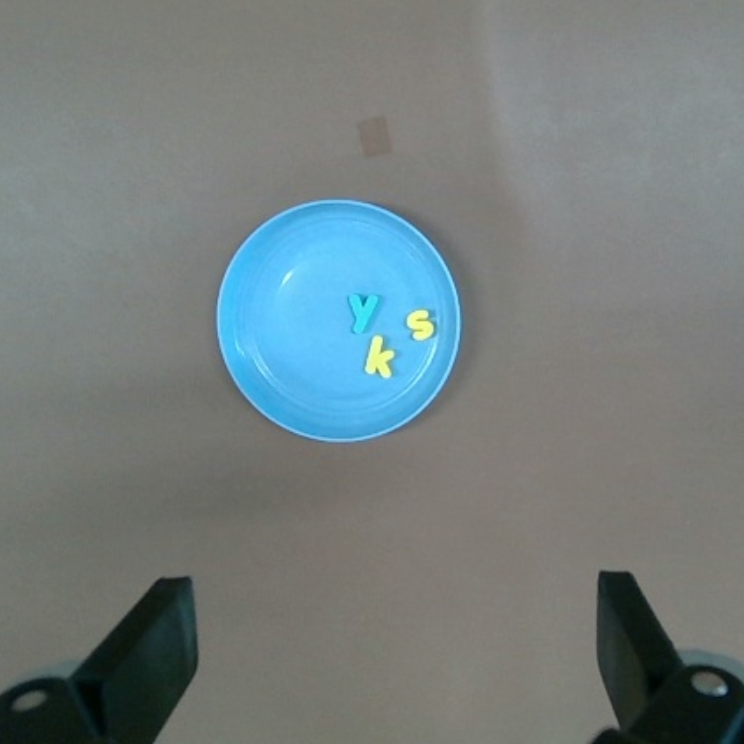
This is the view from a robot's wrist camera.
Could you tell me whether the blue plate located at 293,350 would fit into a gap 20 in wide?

Yes.

